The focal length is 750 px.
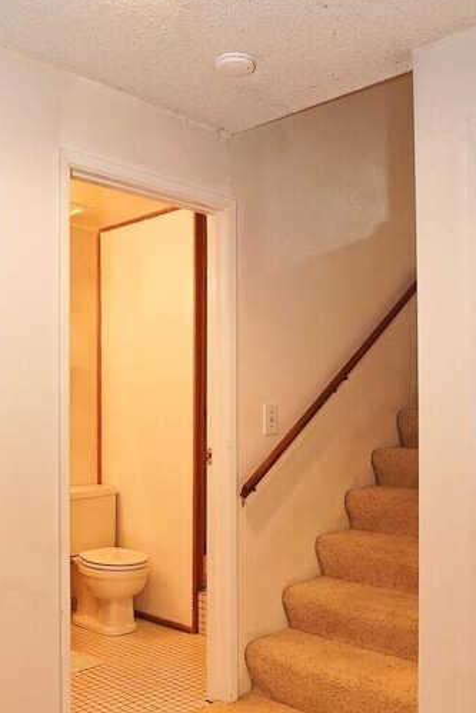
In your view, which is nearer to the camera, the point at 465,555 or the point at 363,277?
the point at 465,555

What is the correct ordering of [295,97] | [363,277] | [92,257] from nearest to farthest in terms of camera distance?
[295,97] → [363,277] → [92,257]

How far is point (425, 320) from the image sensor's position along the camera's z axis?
2.38m

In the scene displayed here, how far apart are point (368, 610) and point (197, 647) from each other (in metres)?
1.11

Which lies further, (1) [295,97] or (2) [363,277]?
(2) [363,277]

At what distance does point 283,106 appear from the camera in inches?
115

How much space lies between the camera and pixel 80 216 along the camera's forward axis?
4556mm

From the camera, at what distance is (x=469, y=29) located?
2337 mm

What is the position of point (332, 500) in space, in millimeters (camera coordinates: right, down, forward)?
(462, 715, 3670)

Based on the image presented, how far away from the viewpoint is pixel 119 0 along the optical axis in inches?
83.5

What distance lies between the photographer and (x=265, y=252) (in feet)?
10.9

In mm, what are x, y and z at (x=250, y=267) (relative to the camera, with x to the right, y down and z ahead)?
(52, -377, 3238)

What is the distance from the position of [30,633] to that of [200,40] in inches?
76.6

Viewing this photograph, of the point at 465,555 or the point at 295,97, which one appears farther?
the point at 295,97

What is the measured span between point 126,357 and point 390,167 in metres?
1.85

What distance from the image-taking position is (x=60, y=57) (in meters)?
2.46

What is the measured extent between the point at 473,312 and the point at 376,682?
140cm

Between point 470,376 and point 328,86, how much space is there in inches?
46.7

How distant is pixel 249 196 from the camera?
3.25m

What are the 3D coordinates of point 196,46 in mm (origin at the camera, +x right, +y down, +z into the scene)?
(-134, -974, 2397)

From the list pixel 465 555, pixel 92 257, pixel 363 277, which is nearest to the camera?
pixel 465 555

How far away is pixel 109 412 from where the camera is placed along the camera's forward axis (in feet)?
14.9

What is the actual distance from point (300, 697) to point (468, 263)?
1.77 metres
